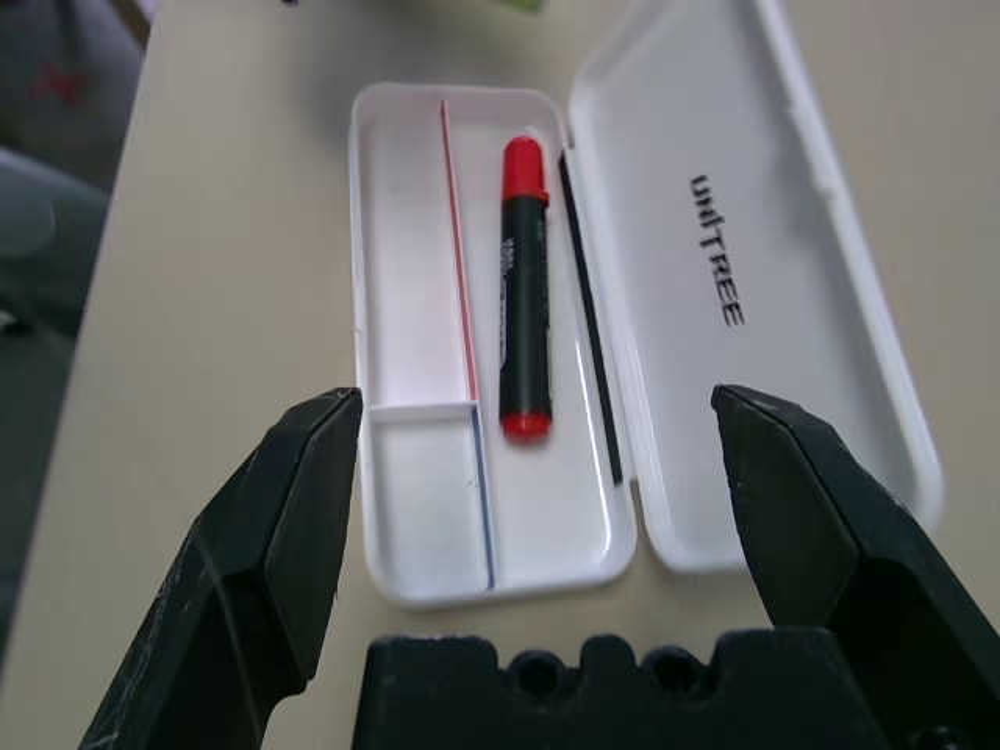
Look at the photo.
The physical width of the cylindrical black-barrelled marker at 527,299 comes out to 1.7 centimeters.
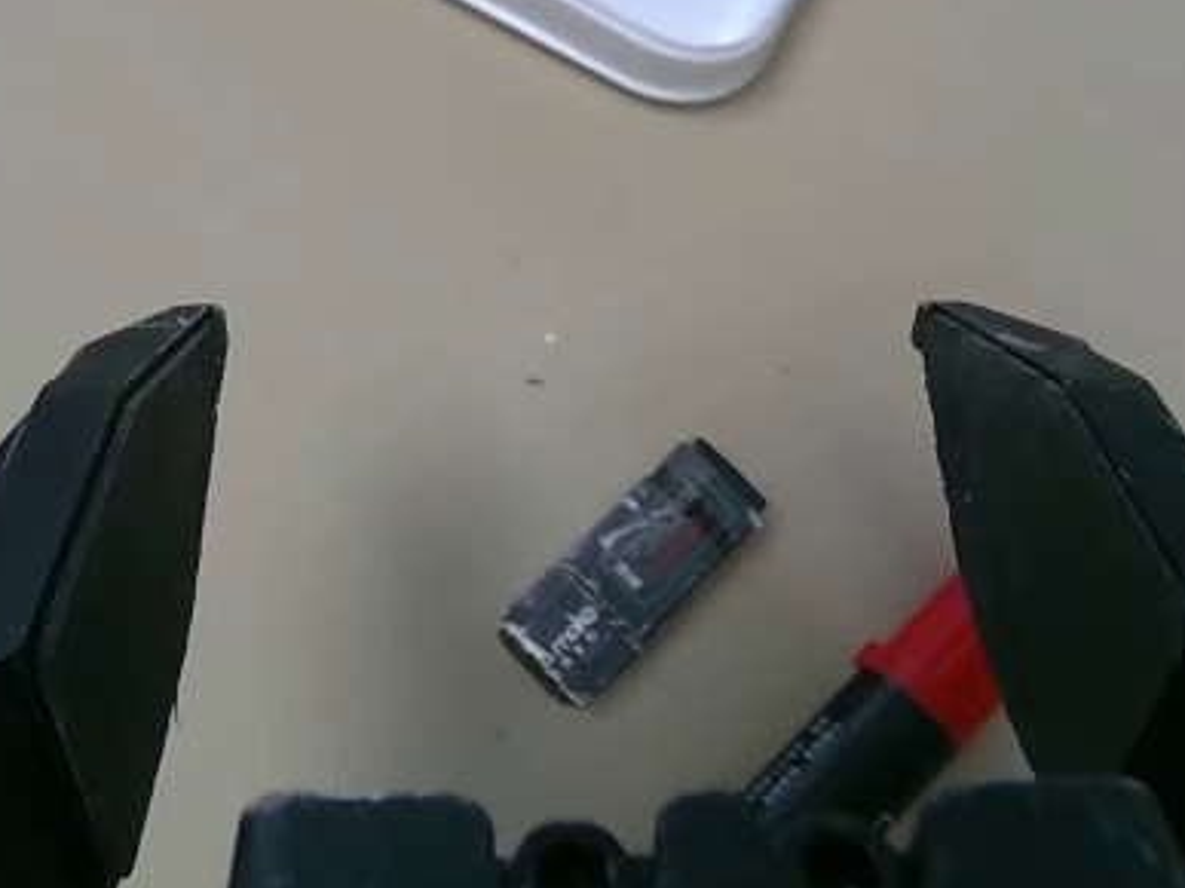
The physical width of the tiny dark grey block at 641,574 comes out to 1.8 centimeters.
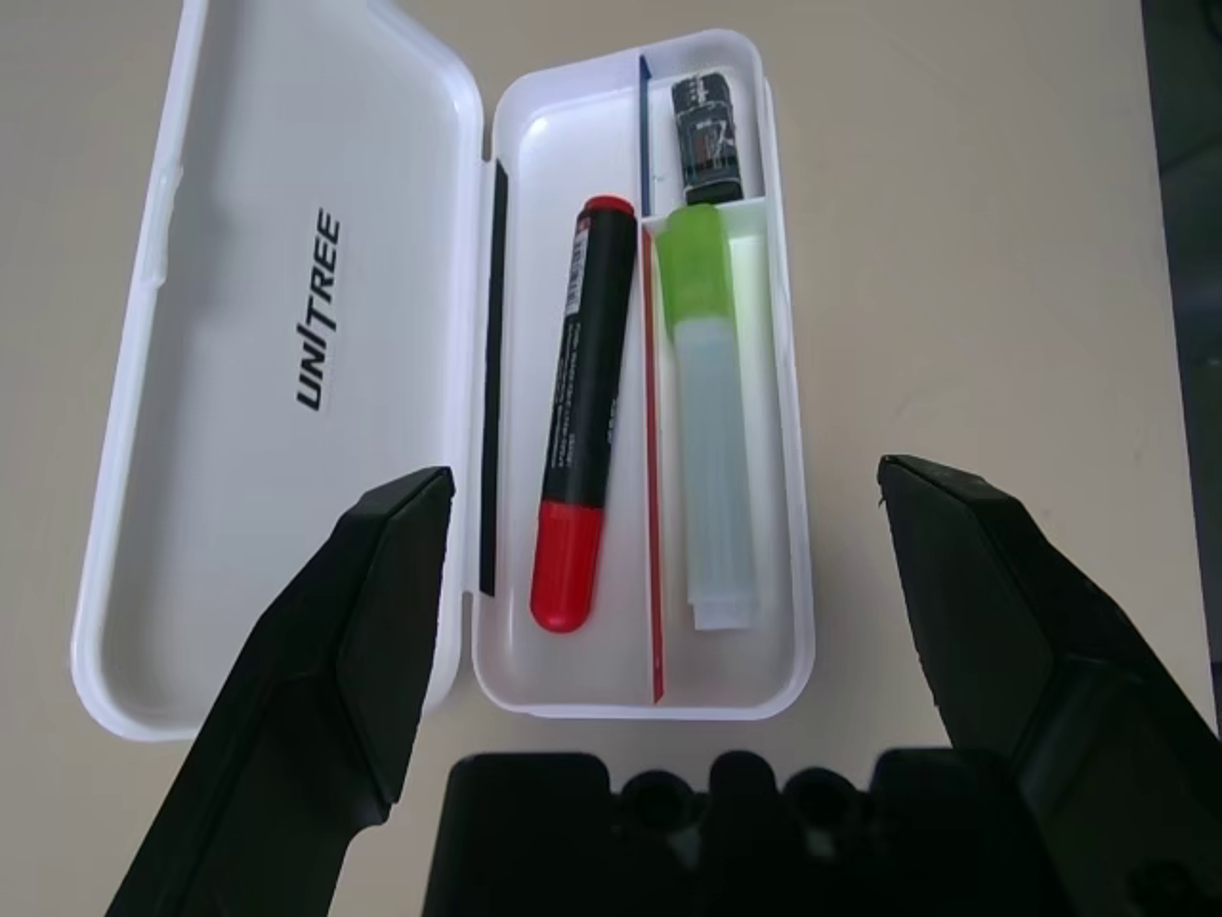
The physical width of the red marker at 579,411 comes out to 1.7 centimeters.
